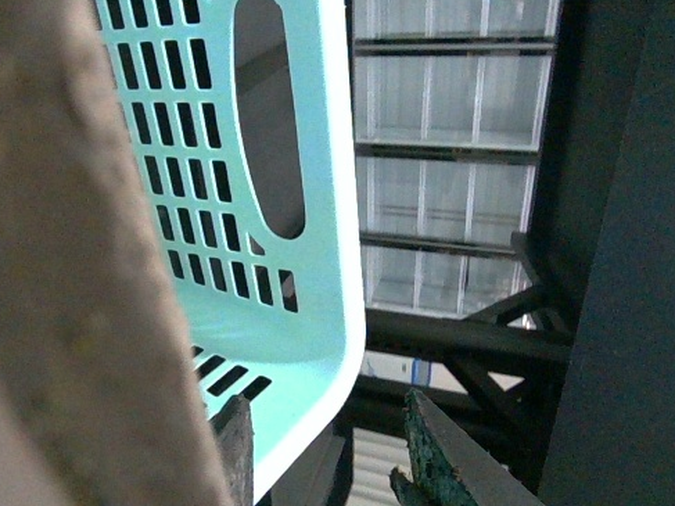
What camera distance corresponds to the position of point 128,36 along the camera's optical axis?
0.828 feet

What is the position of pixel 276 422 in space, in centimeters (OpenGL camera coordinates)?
(-2.7, -7.4, -23.9)

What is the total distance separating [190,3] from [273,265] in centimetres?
12.0

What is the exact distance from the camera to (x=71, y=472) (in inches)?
2.39

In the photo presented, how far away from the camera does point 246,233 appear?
0.269 metres

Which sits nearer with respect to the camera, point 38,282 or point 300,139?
point 38,282

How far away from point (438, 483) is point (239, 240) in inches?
8.23

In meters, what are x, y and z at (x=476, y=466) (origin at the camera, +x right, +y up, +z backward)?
(0.019, -0.029, -0.074)

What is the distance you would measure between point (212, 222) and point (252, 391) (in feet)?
0.310

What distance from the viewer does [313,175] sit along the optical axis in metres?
0.232

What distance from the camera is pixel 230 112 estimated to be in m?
0.244

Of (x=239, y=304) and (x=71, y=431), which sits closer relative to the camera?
(x=71, y=431)

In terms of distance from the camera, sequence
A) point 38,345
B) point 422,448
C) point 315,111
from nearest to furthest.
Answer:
point 38,345
point 422,448
point 315,111

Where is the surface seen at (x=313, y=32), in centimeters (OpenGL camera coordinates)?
(-0.9, 8.1, -20.6)

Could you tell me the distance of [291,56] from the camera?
21.5cm

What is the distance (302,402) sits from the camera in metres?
0.250

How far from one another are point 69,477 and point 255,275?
0.217m

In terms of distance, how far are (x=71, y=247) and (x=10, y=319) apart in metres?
0.010

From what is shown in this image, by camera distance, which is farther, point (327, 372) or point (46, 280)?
point (327, 372)

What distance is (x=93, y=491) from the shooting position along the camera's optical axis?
6.2 centimetres

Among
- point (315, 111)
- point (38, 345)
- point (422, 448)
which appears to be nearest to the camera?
point (38, 345)

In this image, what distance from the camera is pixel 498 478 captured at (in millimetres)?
72

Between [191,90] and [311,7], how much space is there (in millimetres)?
76
